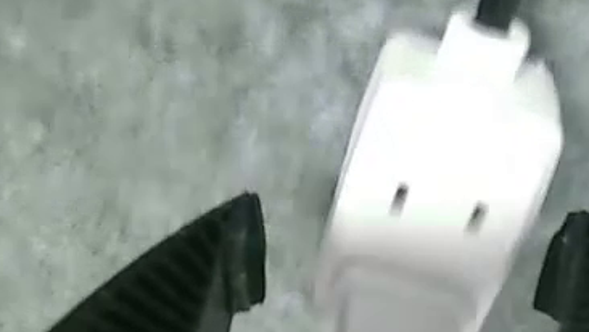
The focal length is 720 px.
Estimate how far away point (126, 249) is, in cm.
16.9
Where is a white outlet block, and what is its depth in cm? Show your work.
Pixel: (446, 152)
Opposite edges: (332, 203), (511, 262)
Apparent span = √((511 - 332)² + (262 - 203)²) = 188 px
Physical span ≈ 3.1 cm
Distance = focal length · physical span / apparent span = 720 · 3.1 / 188 = 11.9 cm
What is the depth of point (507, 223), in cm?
11.5
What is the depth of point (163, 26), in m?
0.134
